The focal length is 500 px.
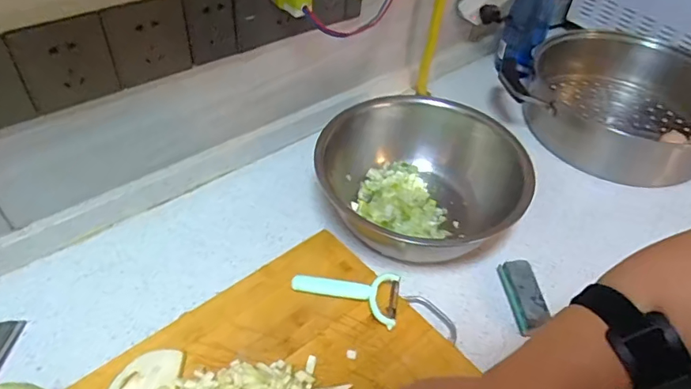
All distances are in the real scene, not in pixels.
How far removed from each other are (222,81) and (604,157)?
569mm

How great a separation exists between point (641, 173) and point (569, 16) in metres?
0.506

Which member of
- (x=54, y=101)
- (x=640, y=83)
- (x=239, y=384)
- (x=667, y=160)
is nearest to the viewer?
(x=239, y=384)

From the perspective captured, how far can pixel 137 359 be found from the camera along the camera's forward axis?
1.649ft

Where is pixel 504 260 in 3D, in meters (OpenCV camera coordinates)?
(0.204, 0.085, 0.644)

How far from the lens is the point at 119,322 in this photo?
0.563 meters

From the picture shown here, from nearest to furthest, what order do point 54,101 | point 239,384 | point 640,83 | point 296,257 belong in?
1. point 239,384
2. point 54,101
3. point 296,257
4. point 640,83

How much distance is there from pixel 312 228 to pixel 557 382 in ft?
1.328

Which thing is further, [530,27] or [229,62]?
[530,27]

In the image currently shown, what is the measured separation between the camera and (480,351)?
54.8cm

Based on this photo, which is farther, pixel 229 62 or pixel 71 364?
pixel 229 62

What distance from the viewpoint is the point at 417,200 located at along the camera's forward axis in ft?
2.222

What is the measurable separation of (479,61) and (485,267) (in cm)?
51.5

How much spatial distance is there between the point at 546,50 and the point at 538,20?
0.089 metres

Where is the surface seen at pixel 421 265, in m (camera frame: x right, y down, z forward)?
(0.095, 0.088, 0.621)

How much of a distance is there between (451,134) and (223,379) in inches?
17.53

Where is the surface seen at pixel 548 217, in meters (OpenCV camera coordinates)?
(0.289, 0.033, 0.713)

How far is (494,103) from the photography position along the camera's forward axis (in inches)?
34.91

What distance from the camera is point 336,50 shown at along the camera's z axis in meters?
0.758

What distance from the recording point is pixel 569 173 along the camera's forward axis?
0.788 meters

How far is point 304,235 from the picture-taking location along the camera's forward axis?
0.657 meters

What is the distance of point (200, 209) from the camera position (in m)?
0.696

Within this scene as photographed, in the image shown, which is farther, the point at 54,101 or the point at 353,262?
the point at 353,262
